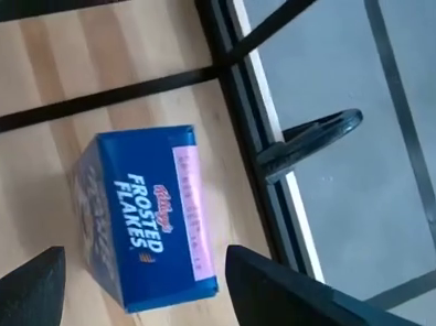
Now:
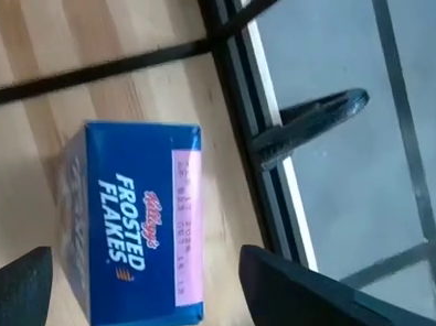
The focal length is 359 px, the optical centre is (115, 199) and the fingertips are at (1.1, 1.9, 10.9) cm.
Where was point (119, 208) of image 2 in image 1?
[134, 202]
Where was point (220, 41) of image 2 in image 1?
[225, 68]
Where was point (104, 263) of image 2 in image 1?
[128, 250]
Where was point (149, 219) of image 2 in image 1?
[161, 208]
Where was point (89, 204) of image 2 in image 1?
[109, 202]
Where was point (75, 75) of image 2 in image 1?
[95, 98]
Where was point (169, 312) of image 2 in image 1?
[189, 286]
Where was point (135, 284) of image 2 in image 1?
[157, 264]
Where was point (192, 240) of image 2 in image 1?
[201, 222]
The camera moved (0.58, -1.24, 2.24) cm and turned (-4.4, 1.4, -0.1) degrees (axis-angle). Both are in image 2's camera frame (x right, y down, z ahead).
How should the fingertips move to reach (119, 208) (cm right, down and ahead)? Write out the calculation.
Same point in image 1: (134, 202)
Lens distortion: small
Without the rotation = (134, 202) rotated by (4.4, -1.4, 0.1) degrees = (125, 174)
Parallax in y = 174 - 208 = -34 px
Pixels from centre = 174 - 199 = -25 px
Depth = (focal length * move down - pixels from centre * move ahead) / parallax = (359 * (-1.24) - (-25) * 2.24) / (-34) = (-445.16 - (-56)) / (-34) = -389.16 / (-34) = 11.4 cm
Right of the camera = (x - centre x) * depth / focal length = (119 - 115) * 11.4 / 359 = 0.1 cm
Down from the camera = (y - centre y) * depth / focal length = (208 - 199) * 11.4 / 359 = 0.3 cm
From the fingertips = (right, down, depth) - fingertips = (0.1, 0.3, 11.4) - (1.1, 1.9, 10.9) = (-1.0, -1.6, 0.5) cm
If I closed now, would that point be between the fingertips? maybe
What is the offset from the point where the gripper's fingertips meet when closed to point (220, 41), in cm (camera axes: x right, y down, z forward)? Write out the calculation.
Same point in image 1: (225, 68)
Lens distortion: small
Without the rotation = (225, 68) rotated by (4.4, -1.4, 0.1) degrees = (219, 37)
Parallax in y = 37 - 41 = -4 px, too small to triangulate
Estimated depth ≈ 25.3 cm
Right of the camera = (x - centre x) * depth / focal length = (220 - 115) * 25.3 / 359 = 7.4 cm
Down from the camera = (y - centre y) * depth / focal length = (41 - 199) * 25.3 / 359 = -11.1 cm
From the fingertips = (right, down, depth) - fingertips = (7.4, -11.1, 25.3) - (1.1, 1.9, 10.9) = (6.3, -13.0, 14.4) cm
If I closed now, would that point be between the fingertips? no
